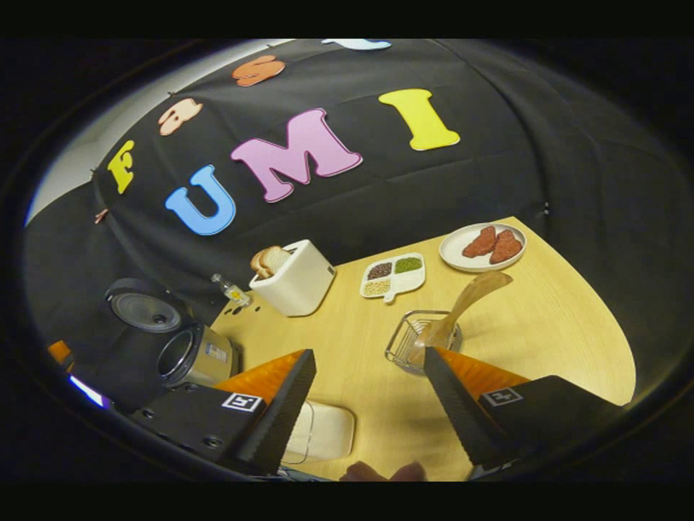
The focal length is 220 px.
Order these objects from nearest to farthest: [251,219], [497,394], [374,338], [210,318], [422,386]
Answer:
[497,394], [422,386], [374,338], [251,219], [210,318]

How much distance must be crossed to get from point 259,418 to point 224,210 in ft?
2.601

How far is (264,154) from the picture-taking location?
545mm

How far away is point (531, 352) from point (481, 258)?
0.276m

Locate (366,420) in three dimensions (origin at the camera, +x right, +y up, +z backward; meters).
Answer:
(0.021, -0.257, -0.227)

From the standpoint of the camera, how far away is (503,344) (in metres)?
0.238

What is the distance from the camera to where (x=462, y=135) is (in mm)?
447

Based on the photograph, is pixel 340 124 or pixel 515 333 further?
pixel 340 124

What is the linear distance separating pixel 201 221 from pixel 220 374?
2.119 feet

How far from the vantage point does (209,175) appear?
0.580 m

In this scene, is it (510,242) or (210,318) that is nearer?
(510,242)

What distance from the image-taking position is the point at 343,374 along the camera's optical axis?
0.327m

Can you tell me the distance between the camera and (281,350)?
0.460 meters

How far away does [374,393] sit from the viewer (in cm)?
26.7

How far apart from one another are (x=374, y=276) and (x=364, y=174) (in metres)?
0.327

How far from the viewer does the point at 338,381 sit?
31.5 cm

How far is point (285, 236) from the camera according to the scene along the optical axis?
0.739m

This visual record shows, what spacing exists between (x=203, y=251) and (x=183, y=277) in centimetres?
26.5

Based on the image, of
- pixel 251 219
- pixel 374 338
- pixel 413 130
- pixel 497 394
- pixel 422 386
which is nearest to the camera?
pixel 497 394

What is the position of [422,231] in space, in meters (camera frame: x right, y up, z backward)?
(0.240, 0.110, -0.671)

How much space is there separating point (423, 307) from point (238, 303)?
0.673m

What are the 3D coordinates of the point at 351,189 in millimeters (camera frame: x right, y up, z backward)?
(10, 237, -611)

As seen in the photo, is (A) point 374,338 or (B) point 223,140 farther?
(B) point 223,140
